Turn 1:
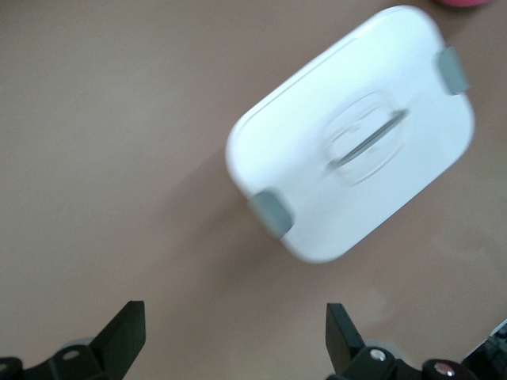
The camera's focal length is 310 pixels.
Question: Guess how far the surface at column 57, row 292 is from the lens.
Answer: About 47.4 cm from the camera.

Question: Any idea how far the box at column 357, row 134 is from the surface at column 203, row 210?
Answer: About 26.1 cm.

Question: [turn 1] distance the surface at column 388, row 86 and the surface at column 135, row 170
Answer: Somewhere around 37.6 cm.

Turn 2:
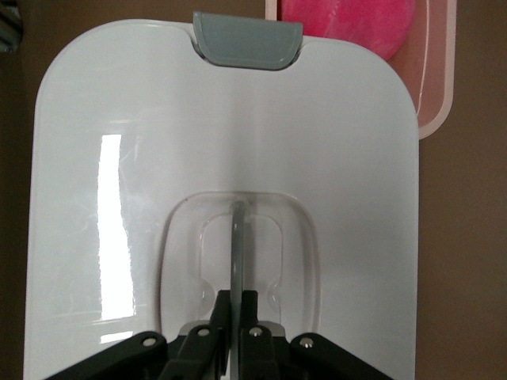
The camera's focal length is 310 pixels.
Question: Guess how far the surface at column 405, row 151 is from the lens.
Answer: That's 19.1 cm.

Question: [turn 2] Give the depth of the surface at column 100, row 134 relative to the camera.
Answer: 17.0 cm, roughly.

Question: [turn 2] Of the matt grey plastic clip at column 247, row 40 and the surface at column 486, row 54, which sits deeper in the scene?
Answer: It would be the surface at column 486, row 54.

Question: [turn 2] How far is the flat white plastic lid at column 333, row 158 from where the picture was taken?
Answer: It's about 18.7 cm away.

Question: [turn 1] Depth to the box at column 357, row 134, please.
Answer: 40.7 cm, roughly.

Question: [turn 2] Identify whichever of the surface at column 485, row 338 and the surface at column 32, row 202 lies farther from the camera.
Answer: My answer is the surface at column 485, row 338.

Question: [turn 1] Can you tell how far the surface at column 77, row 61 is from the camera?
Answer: Roughly 41.8 cm from the viewpoint.

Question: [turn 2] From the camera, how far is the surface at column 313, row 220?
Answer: Looks like 18.5 cm.

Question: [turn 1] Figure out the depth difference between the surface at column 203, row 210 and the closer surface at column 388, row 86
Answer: Approximately 9.6 cm.

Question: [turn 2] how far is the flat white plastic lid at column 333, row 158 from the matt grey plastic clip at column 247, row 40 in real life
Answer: I get 8.6 cm.

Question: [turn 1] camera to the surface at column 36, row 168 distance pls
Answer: I'd say 43.3 cm.

